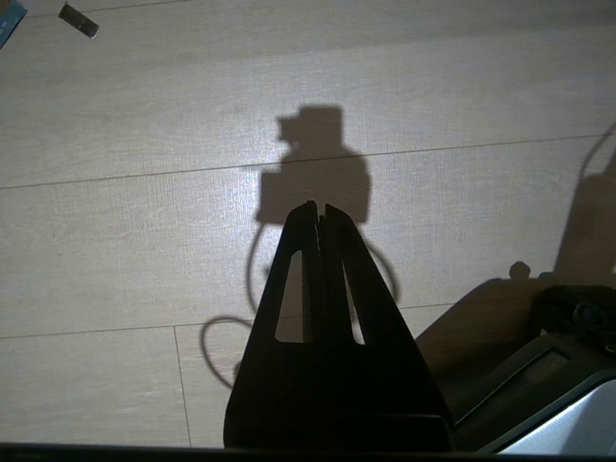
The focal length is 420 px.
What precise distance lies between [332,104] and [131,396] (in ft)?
1.559

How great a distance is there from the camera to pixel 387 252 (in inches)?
21.49

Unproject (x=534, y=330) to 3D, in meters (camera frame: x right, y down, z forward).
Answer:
(0.288, 0.128, 0.547)

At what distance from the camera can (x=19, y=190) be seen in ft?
1.687

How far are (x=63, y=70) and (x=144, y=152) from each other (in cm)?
13.8

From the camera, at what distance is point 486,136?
0.530 metres

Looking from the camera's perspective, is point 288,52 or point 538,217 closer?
point 288,52

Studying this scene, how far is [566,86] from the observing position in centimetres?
52.6

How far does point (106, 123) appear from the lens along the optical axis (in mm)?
506

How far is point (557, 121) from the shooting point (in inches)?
20.93

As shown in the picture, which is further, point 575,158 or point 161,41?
point 575,158

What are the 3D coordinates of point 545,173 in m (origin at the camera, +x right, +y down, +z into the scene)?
(0.296, -0.072, 0.541)

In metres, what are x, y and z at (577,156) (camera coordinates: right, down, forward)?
(0.334, -0.092, 0.539)

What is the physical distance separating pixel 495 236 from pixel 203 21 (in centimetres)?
45.1

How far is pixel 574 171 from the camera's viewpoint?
54.2 cm

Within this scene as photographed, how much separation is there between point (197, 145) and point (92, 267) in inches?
8.41

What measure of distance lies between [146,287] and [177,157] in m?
0.176

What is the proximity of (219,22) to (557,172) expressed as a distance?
45.6cm

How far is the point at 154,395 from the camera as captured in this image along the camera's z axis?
0.562m

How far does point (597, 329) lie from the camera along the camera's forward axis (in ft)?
1.447
